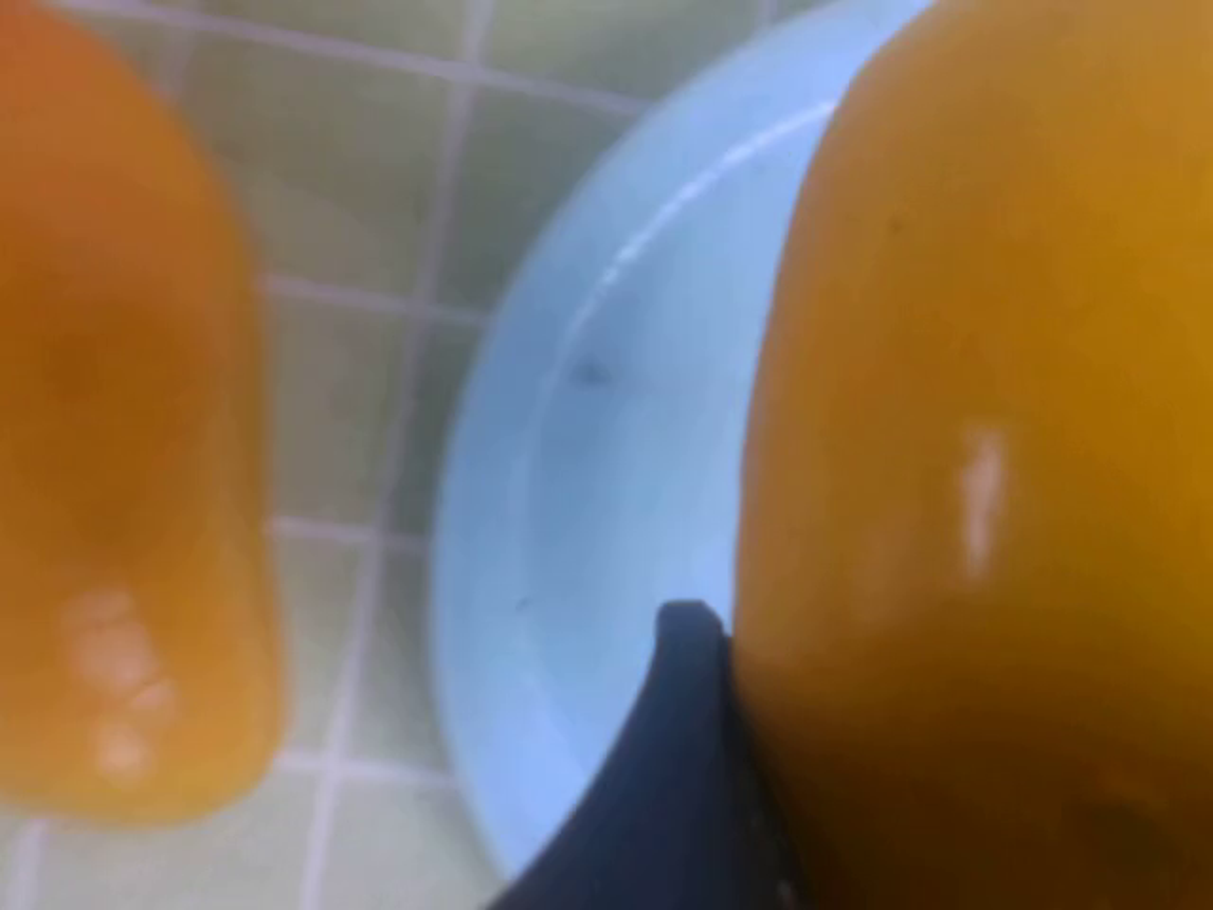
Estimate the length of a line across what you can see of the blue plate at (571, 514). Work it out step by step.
Actual span ≈ 13.7 cm
Opposite edges: (485, 844), (746, 44)
Span in pixels = √((746 - 485)² + (844 - 44)²) = 841 px
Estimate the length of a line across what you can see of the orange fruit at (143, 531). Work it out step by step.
Actual span ≈ 9.4 cm
Opposite edges: (143, 84), (143, 823)
Span in pixels = 823 - 84 = 739 px
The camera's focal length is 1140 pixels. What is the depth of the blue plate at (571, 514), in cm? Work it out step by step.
Distance from the camera = focal length · actual span / span in pixels = 1140 · 13.7 / 841 = 18.6 cm
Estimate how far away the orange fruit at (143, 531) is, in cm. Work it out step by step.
Distance from the camera = focal length · actual span / span in pixels = 1140 · 9.4 / 739 = 14.5 cm
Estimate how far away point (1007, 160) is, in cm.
7.7
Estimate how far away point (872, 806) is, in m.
0.08
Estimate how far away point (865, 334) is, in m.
0.08
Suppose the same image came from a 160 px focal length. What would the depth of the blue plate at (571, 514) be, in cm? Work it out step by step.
Distance from the camera = focal length · actual span / span in pixels = 160 · 13.7 / 841 = 2.6 cm
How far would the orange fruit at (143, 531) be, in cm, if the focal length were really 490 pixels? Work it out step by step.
Distance from the camera = focal length · actual span / span in pixels = 490 · 9.4 / 739 = 6.2 cm
